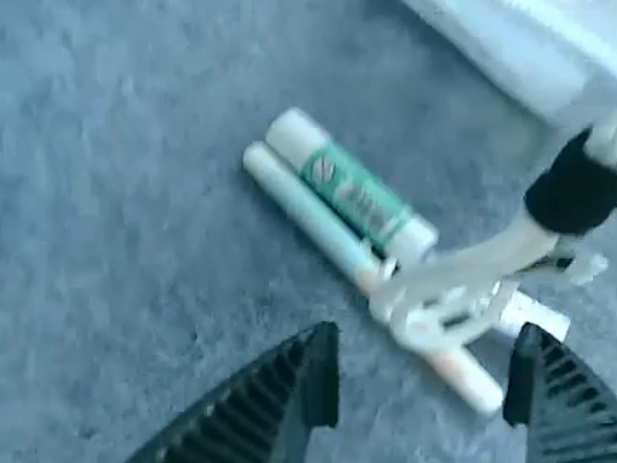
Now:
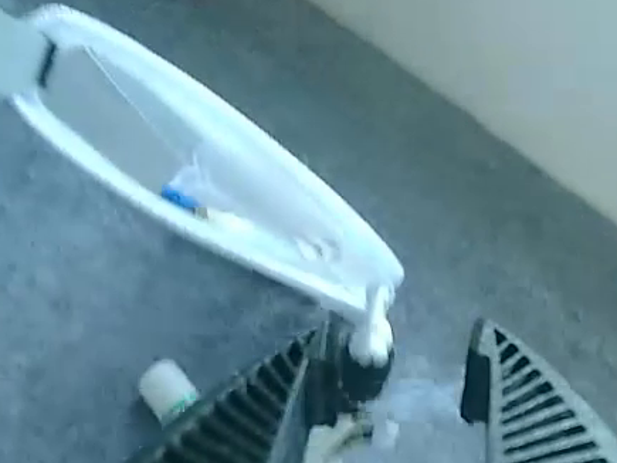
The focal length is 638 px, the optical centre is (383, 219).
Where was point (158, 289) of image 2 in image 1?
[293, 22]
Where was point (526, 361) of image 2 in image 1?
on the gripper
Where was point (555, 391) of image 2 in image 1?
on the gripper
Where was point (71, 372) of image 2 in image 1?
[209, 104]
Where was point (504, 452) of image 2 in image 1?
on the gripper
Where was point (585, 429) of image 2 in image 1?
on the gripper
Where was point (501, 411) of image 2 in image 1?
on the gripper
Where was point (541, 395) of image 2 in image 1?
on the gripper
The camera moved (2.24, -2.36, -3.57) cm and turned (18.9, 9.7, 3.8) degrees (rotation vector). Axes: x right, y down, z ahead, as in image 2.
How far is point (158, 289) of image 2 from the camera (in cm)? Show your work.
Match in image 1: (293, 22)
Lens distortion: small
Corrected for the turn = (293, 22) rotated by (-18.9, -9.7, -3.8) degrees = (179, 245)
Parallax in y = 245 - 289 = -44 px
Pixels from centre = 245 - 219 = 26 px
Depth = (focal length · move down - pixels from centre · move ahead) / parallax = (638 · (-2.36) - 26 · (-3.57)) / (-44) = (-1505.68 - (-92.82)) / (-44) = -1412.86 / (-44) = 32.1 cm
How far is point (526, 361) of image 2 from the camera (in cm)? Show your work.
Match in image 1: it moves with the camera, so can't triangulate
Depth ≈ 11.4 cm
